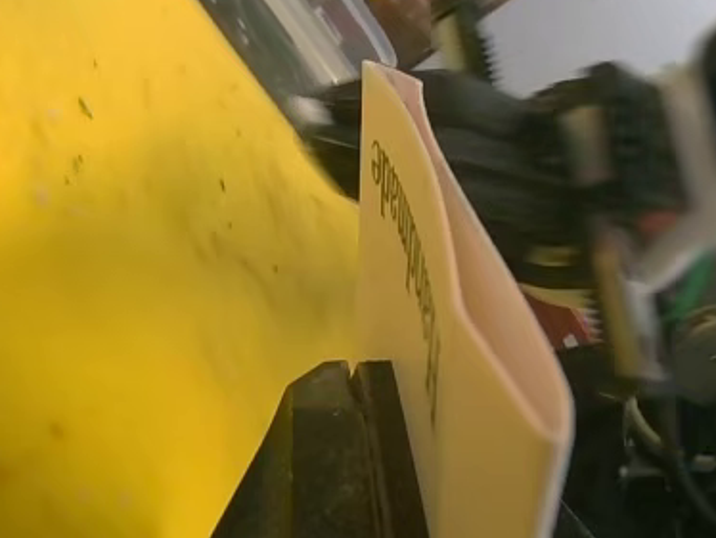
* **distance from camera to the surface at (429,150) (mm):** 73
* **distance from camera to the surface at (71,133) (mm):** 219
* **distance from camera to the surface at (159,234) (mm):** 230
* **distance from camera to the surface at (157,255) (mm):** 224
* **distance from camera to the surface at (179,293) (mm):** 221
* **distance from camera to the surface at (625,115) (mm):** 197
